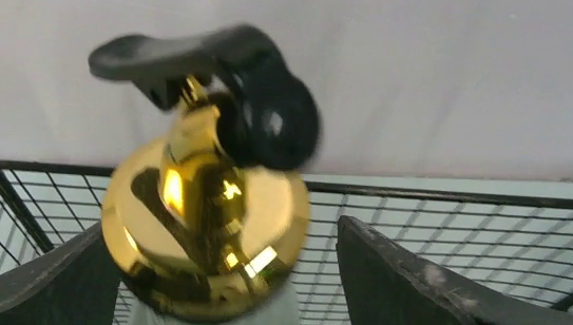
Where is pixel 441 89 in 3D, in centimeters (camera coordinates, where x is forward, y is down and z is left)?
(38.1, -5.8, -12.2)

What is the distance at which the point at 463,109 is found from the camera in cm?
40.0

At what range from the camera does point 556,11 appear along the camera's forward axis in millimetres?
330

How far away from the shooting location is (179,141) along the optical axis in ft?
0.28

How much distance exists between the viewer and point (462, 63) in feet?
1.19

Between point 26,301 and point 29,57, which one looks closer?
point 26,301

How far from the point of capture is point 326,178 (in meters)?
0.46

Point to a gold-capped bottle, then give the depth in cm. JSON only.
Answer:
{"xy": [205, 237], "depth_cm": 8.9}

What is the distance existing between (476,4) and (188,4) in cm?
19.3

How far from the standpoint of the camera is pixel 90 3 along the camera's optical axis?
11.70 inches

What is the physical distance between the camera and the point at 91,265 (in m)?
0.11

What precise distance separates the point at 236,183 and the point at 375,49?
0.28 metres

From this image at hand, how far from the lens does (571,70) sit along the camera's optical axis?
0.37 metres

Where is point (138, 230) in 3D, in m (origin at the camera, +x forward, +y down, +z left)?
(0.089, 0.014, 0.030)

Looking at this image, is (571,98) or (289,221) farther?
(571,98)

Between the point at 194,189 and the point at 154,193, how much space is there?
0.01m

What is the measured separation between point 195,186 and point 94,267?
0.05 m
